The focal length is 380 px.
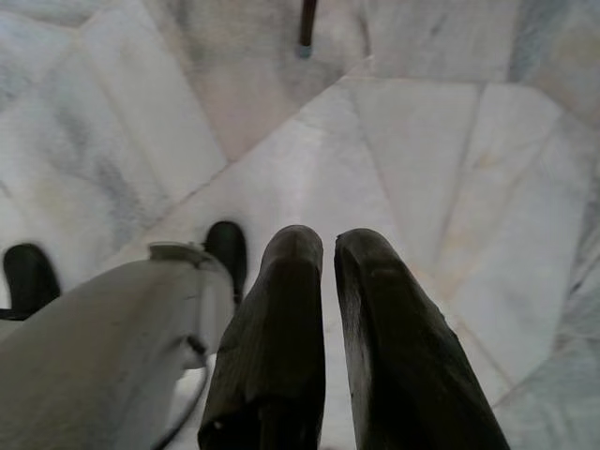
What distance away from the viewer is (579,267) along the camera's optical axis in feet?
2.32

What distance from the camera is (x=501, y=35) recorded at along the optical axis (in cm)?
65.3

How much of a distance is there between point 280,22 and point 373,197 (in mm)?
334

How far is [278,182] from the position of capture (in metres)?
0.65

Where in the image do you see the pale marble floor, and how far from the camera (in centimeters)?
[422,169], 66.5 centimeters

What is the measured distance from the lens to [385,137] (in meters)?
0.65

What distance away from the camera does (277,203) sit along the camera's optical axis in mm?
650

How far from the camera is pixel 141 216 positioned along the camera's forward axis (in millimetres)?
634

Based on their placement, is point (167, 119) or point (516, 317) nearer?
point (167, 119)

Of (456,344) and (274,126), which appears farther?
(274,126)

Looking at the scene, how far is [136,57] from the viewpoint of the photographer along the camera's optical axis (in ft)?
2.01

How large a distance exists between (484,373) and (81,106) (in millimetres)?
875

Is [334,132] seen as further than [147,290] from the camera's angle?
Yes

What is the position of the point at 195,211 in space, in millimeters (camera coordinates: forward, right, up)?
(640, -175, 13)

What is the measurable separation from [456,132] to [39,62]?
0.70m

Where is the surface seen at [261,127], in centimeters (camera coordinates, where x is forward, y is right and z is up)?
(63.5, -6.3, 15.3)

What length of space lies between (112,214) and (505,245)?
2.302ft

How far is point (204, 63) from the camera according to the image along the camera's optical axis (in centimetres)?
62.0
